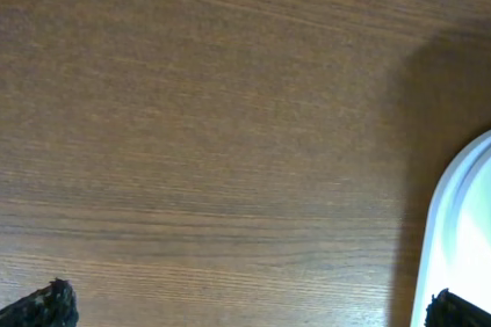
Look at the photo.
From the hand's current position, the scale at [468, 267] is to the right.
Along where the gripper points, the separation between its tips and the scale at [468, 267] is 13 centimetres.
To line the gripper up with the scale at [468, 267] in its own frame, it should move 14 centimetres to the right and 9 centimetres down.
